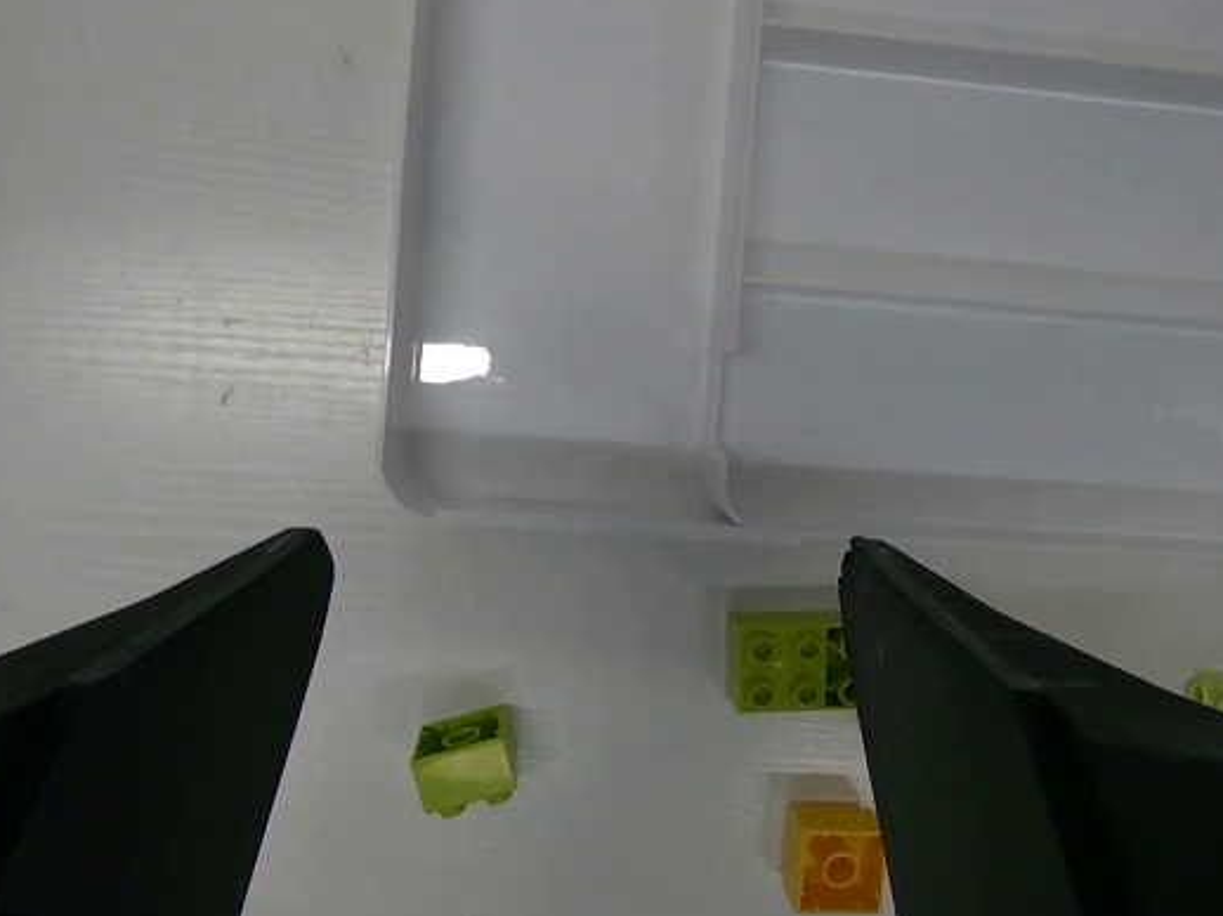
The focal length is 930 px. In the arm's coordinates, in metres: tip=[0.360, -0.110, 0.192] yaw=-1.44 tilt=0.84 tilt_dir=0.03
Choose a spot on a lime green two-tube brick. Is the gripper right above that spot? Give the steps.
Lime green two-tube brick: at (466, 754)
Where the gripper would land: (540, 473)
Gap right in the picture: about -0.025 m
Gap up in the picture: about -0.091 m
Picture right, in the arm's axes = (cos(yaw), sin(yaw)) = (cos(-1.44), sin(-1.44)) = (0.130, -0.991)
Picture up, in the arm's axes = (-sin(yaw), cos(yaw)) = (0.991, 0.130)
Move = gap right * picture right + gap up * picture up = -0.025 * (0.130, -0.991) + (-0.091) * (0.991, 0.130) = (-0.093, 0.013) m
Goal = tip + move = (0.360, -0.110) + (-0.093, 0.013) = (0.267, -0.097) m
Length of the move = sqrt((-0.093)^2 + 0.013^2) = 0.094 m
Lined up (within 0.02 m)? 0.094 >= 0.02, so no
